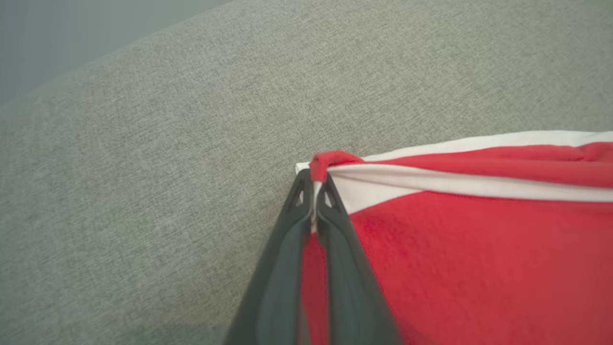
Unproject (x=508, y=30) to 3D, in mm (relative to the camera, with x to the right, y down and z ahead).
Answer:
(157, -103, 172)

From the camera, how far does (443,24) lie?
0.17 m

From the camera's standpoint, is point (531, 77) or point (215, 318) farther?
point (531, 77)

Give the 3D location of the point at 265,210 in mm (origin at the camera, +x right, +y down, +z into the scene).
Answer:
(-21, 24, 124)

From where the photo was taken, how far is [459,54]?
162 mm

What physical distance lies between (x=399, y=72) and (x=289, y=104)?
7.8 centimetres

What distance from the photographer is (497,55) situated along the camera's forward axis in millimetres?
163

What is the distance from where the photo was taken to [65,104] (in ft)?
0.49

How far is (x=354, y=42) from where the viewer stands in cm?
16.6

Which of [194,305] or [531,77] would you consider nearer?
[194,305]

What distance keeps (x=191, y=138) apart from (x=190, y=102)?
27mm

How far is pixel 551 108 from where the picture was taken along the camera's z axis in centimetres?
15.0

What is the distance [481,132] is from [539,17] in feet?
0.45

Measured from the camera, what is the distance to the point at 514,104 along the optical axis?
14.9 cm

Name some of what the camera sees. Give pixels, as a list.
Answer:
- red garment [455, 249]

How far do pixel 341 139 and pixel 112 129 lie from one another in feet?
0.46

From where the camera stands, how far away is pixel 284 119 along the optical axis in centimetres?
14.2

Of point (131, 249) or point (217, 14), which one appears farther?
point (217, 14)
